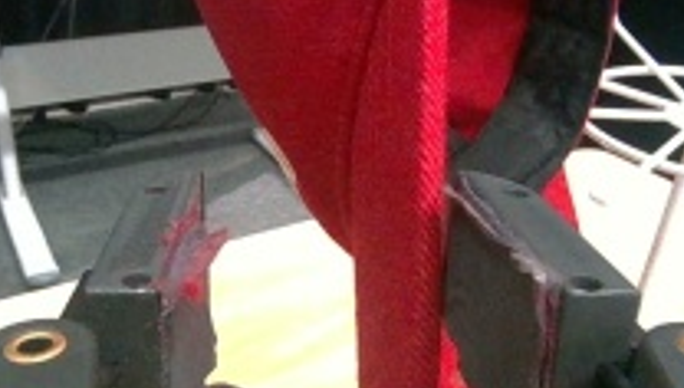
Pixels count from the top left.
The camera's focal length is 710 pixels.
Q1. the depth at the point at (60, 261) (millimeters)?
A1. The point at (60, 261) sits about 1492 mm away.

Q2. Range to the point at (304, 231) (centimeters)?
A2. Close to 56.1 cm.

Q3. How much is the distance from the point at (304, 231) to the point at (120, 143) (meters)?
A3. Approximately 1.575 m.

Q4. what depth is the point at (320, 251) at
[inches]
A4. Depth: 21.4 in.

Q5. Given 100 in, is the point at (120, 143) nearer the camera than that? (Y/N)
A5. Y.

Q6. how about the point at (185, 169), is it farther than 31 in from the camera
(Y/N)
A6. Y.

